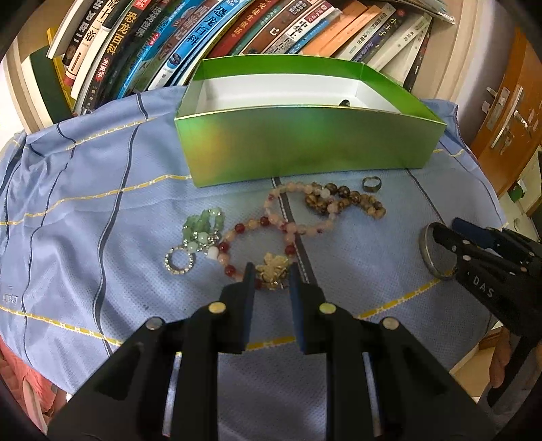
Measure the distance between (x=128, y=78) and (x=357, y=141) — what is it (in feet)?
1.097

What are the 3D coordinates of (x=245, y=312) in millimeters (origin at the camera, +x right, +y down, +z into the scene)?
(-10, 37, 74)

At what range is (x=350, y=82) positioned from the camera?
0.296 metres

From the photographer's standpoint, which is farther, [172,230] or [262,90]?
[262,90]

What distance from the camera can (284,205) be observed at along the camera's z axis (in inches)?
6.85

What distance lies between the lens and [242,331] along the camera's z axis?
0.210ft

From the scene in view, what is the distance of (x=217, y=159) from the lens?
0.518 feet

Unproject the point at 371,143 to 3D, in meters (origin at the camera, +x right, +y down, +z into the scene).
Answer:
(0.093, -0.067, 0.169)

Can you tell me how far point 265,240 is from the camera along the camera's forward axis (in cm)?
15.6

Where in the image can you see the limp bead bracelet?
(237, 230)

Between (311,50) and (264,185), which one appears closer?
(264,185)

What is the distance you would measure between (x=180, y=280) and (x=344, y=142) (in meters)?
0.171

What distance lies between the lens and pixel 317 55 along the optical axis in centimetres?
26.3

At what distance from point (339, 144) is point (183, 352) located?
17.8 centimetres

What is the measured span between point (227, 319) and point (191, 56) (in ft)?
1.123

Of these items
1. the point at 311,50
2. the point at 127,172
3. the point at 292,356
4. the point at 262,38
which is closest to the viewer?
the point at 292,356

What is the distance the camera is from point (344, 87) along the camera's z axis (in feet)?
0.992

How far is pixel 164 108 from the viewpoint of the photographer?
258mm
